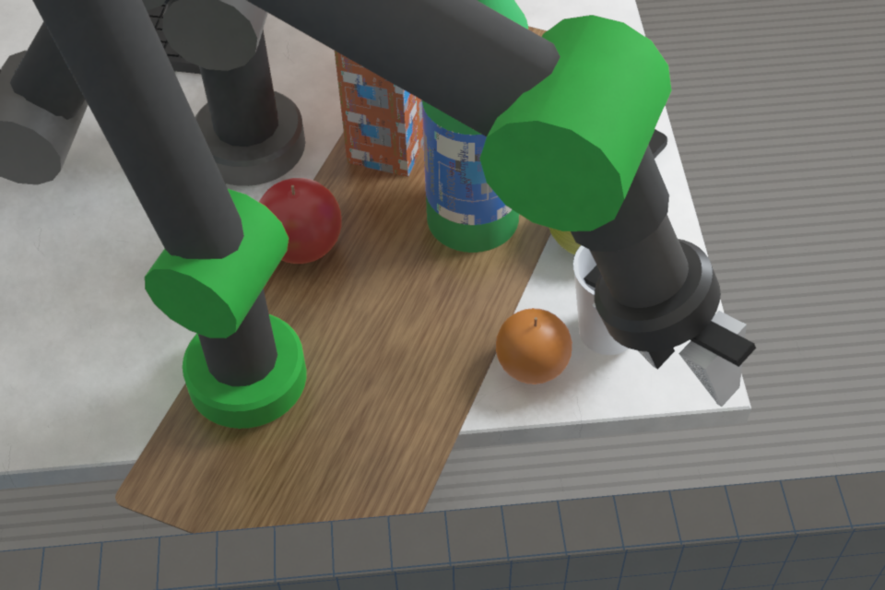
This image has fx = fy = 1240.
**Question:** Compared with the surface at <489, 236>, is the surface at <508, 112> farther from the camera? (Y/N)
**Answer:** N

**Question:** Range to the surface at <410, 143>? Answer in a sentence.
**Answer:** From the lens, the surface at <410, 143> is about 118.6 cm away.

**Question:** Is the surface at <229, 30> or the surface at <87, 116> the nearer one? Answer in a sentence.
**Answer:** Between the surface at <229, 30> and the surface at <87, 116>, the one more in the foreground is the surface at <229, 30>.

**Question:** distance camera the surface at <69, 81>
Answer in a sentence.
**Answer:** The depth of the surface at <69, 81> is 108.6 cm.

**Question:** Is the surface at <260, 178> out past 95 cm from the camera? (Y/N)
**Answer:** Y

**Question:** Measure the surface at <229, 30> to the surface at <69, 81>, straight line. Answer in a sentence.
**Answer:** The estimated distance from the surface at <69, 81> to the surface at <229, 30> is 15.3 cm.

